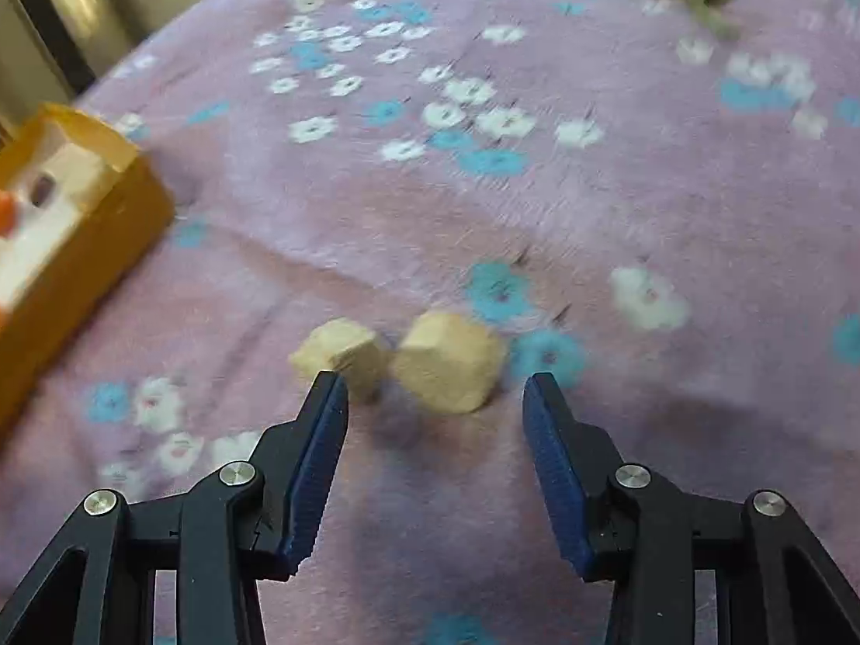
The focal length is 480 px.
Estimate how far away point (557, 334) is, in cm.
14.1
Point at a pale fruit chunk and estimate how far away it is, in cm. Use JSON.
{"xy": [79, 171], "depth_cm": 27.6}
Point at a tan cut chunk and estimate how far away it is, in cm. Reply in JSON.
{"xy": [450, 360], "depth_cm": 12.7}
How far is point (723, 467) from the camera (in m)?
0.11
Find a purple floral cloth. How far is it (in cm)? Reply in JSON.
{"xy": [769, 251], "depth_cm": 14.4}
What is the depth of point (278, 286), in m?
0.17
